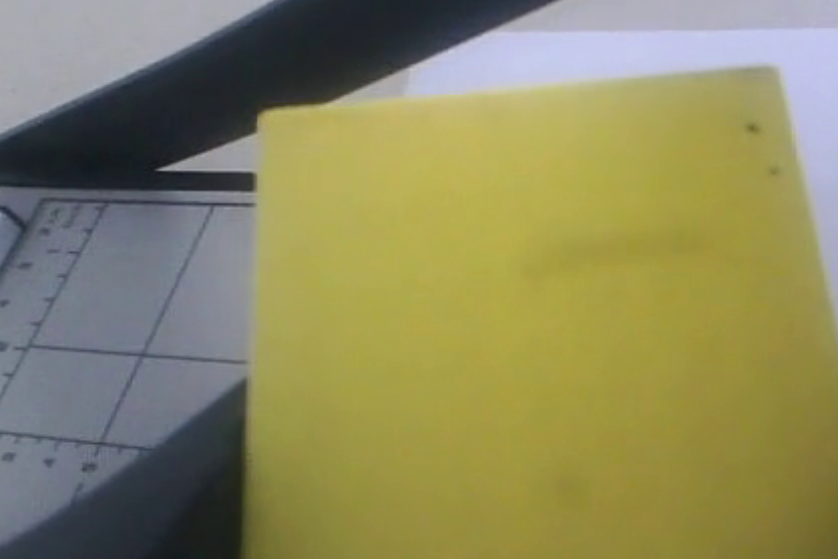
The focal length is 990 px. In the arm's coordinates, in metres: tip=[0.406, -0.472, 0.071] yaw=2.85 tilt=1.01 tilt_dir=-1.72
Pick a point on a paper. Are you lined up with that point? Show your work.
Paper: at (551, 435)
Going straight down, the gripper lands at: (572, 474)
Gap right in the picture ≈ 0.004 m
Gap up in the picture ≈ -0.005 m (as if seen from straight overhead; perspective puts the point's pixel above the landing spot)
Picture right, in the arm's axes = (cos(yaw), sin(yaw)) = (cos(2.85), sin(2.85)) = (-0.958, 0.287)
Picture up, in the arm's axes = (-sin(yaw), cos(yaw)) = (-0.287, -0.958)
Move = gap right × picture right + gap up × picture up = 0.004 × (-0.958, 0.287) + (-0.005) × (-0.287, -0.958) = (-0.002, 0.006) m
Goal = tip + move = (0.406, -0.472) + (-0.002, 0.006) = (0.404, -0.466) m
Length of the move = √((-0.002)² + 0.006²) = 0.006 m
Lined up (within 0.02 m)? 0.006 < 0.02, so yes
